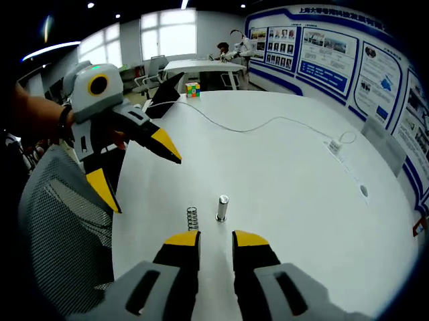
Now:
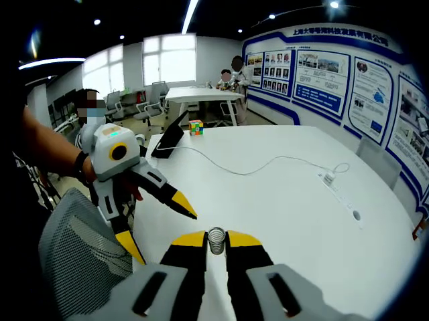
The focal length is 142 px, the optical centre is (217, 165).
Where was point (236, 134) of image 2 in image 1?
[236, 97]
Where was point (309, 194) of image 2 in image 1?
[313, 158]
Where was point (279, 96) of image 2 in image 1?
[283, 71]
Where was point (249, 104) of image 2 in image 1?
[251, 78]
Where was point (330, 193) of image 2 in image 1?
[336, 162]
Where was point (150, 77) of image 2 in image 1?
[149, 53]
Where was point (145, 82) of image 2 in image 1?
[143, 57]
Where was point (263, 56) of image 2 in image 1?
[267, 31]
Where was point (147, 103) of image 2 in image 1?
[145, 77]
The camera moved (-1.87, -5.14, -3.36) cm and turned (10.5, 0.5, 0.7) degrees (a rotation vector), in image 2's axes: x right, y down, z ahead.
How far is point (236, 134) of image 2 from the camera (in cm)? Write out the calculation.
Same point in image 1: (236, 97)
Lens distortion: too large to triangulate
Depth ≈ 65.4 cm
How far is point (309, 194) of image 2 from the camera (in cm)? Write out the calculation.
Same point in image 1: (313, 158)
Lens distortion: too large to triangulate
Depth ≈ 34.3 cm
